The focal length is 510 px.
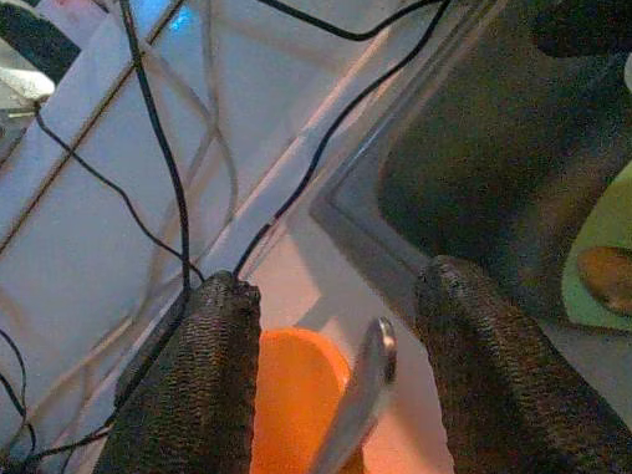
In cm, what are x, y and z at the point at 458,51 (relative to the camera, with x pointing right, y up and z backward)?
(12.1, 15.7, -43.4)

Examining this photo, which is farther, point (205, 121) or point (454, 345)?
point (205, 121)

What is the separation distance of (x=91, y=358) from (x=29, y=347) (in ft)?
0.203

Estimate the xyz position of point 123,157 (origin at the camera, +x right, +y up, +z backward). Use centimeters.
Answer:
(-17.7, 7.3, -46.0)

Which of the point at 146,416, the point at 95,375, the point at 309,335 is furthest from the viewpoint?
the point at 95,375

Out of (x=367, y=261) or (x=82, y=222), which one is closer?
(x=367, y=261)

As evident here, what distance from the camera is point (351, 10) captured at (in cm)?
48.4

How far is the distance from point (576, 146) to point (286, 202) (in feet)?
0.898

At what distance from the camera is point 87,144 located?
45.0cm

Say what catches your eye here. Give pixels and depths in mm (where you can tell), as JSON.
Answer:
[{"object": "metal utensil", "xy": [351, 411]}, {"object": "brown spoon", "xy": [627, 281], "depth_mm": 328}]

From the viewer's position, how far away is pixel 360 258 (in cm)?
34.0

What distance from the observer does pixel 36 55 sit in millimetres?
479

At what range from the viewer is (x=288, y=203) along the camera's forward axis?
510mm

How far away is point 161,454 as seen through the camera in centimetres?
5.8

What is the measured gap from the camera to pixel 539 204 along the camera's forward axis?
0.449 m

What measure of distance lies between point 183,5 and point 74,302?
0.988 feet

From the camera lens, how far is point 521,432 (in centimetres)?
6.2
